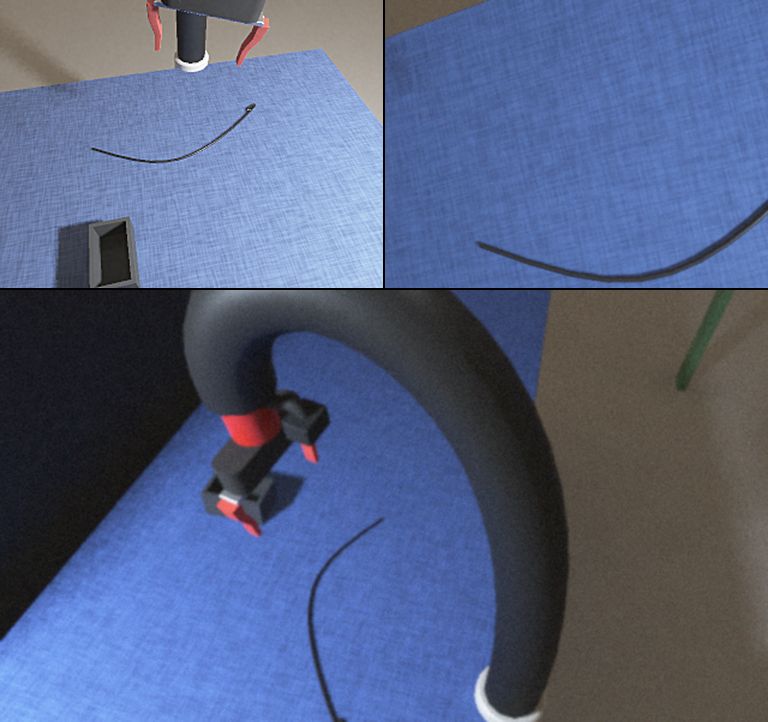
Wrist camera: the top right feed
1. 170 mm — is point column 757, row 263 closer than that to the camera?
No
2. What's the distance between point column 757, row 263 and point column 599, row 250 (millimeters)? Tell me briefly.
roughly 138 mm
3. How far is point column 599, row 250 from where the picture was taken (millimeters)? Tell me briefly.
368 mm, roughly.
